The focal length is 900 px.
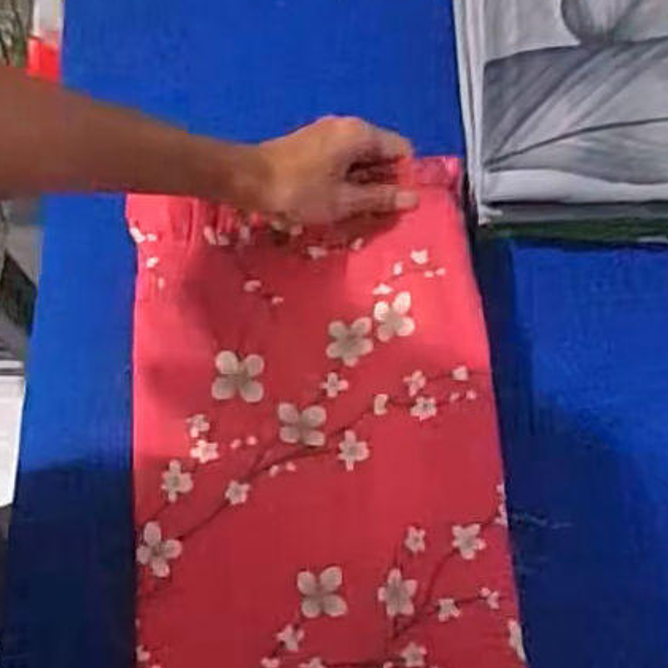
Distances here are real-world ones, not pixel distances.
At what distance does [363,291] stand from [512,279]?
14.4 centimetres

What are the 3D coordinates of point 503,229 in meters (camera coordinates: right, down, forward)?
(0.121, -0.074, 0.640)

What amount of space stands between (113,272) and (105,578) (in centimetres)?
20.4

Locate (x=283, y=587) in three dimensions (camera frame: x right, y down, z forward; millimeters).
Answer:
(-31, 159, 559)

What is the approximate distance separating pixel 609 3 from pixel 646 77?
6.1 cm

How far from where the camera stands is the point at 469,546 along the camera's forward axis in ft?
1.754

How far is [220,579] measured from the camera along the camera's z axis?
55.7 centimetres

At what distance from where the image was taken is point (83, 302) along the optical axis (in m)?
0.610

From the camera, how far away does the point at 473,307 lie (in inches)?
23.00

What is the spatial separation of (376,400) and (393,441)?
31 mm

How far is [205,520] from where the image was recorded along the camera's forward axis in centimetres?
56.9

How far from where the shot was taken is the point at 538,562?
701mm

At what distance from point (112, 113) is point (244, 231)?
6.67 inches

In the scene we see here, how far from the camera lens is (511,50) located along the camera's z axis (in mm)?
596

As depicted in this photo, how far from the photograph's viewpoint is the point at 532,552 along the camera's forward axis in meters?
0.702

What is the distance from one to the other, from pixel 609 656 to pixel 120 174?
19.67 inches

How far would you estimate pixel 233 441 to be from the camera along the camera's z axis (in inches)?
23.13

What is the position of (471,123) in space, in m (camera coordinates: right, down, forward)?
(0.090, -0.138, 0.589)
